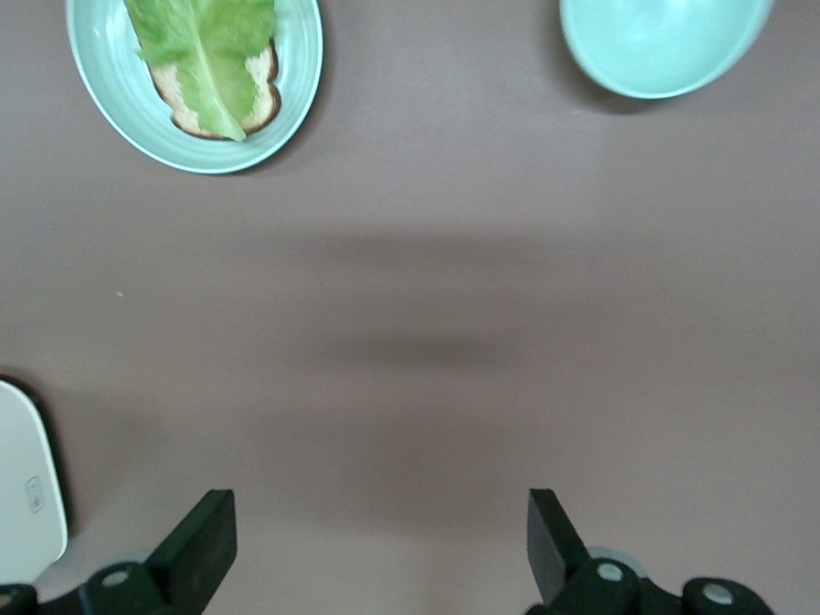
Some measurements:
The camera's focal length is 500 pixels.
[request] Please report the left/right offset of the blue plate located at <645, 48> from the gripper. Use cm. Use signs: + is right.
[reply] 18.7
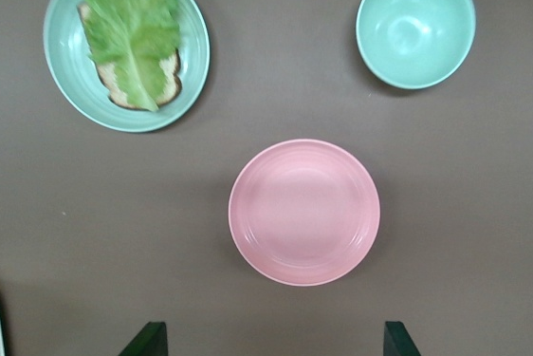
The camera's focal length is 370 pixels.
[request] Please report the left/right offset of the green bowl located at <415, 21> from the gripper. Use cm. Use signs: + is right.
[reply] 15.3
